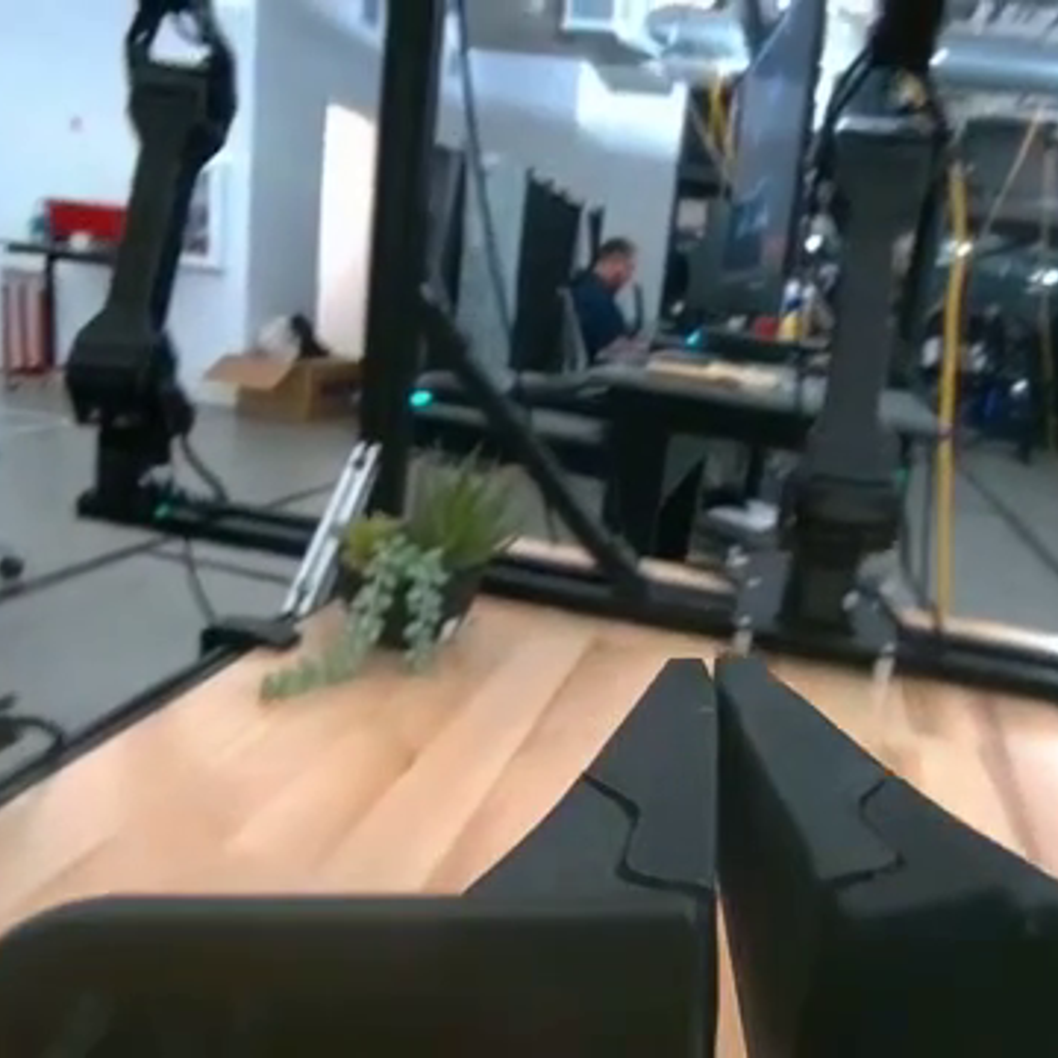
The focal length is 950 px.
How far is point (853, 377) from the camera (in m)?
0.72
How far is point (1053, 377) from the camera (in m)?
5.76
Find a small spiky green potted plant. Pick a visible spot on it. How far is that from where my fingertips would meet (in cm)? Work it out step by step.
Where the fingertips would meet: at (710, 697), depth: about 10.9 cm
Small spiky green potted plant: at (412, 559), depth: about 61.6 cm
Forward = object depth - fingertip depth = 61.6 - 10.9 = 50.7 cm
Right of the fingertips: about -14.3 cm
Down from the fingertips: about -0.3 cm
Total distance = sqrt(forward^2 + right^2 + down^2) = sqrt(50.7^2 + (-14.3)^2 + (-0.3)^2) = 52.7 cm
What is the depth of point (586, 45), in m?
5.71
